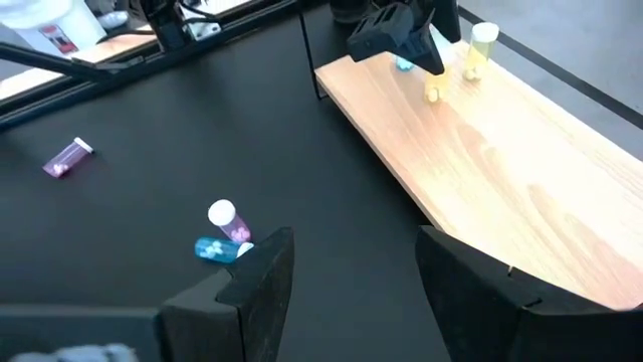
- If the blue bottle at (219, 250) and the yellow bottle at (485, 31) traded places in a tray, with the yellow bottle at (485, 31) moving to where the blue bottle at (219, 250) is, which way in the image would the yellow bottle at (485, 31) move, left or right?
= left
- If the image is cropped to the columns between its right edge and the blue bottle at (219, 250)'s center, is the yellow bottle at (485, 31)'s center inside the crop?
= yes
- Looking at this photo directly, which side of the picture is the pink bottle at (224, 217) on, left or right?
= left
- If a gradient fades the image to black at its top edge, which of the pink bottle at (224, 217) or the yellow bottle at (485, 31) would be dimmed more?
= the yellow bottle
